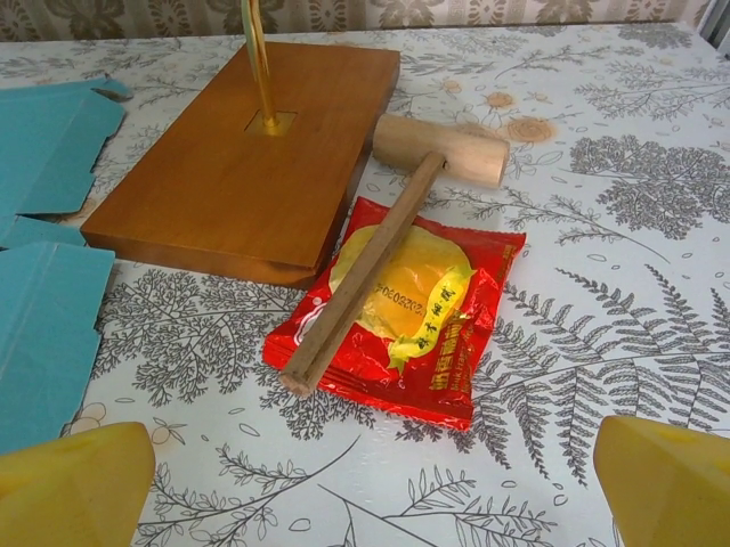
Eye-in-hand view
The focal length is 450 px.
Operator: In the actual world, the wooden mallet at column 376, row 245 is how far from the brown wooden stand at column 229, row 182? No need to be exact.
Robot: 0.10 m
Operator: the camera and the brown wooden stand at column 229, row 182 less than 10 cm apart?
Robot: no
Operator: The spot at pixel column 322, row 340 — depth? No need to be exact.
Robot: 0.15 m
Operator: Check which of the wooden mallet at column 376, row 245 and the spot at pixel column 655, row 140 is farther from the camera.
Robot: the spot at pixel column 655, row 140
